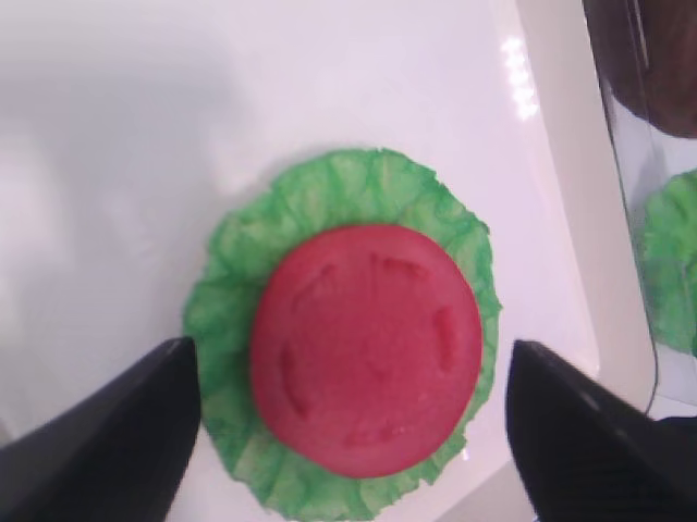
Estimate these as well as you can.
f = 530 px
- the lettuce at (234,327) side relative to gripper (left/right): Left.
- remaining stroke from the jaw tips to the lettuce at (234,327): 3.5 centimetres.
